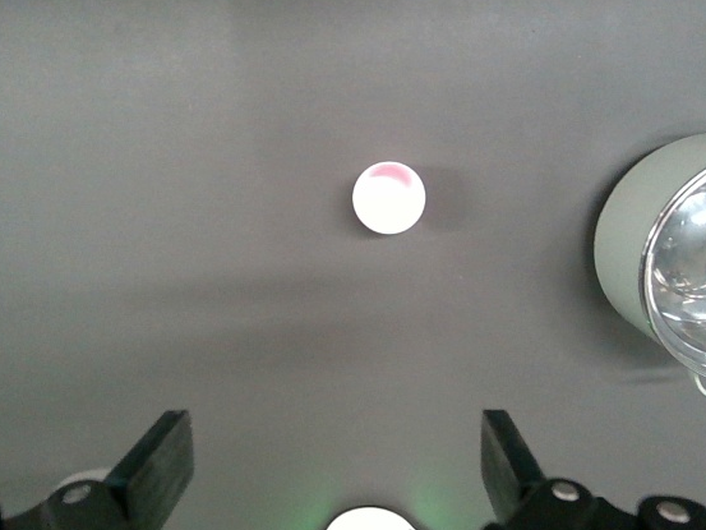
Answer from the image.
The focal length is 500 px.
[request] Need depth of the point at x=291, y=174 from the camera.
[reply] 0.601 metres
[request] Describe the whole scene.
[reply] A plain grey surface fills most of the view, with a round white object tinted pink near the middle and another white rounded object cut off at the bottom edge. At the right is part of a pale grey-green pot-like object with a clear, shiny lid. Two dark gripper fingers reach in from the bottom corners, and there is a faint green glow on the surface between them.
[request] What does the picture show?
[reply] It shows a robot gripper's dark fingers over a grey surface with white round objects and a pale pot-like object with a clear lid.
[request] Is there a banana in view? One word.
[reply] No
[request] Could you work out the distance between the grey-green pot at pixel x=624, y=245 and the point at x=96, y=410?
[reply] 0.724 metres
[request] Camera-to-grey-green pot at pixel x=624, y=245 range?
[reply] 0.513 metres
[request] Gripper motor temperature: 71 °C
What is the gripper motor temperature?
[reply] The gripper motor temperature is 71 °C.
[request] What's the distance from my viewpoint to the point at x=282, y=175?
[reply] 0.602 metres
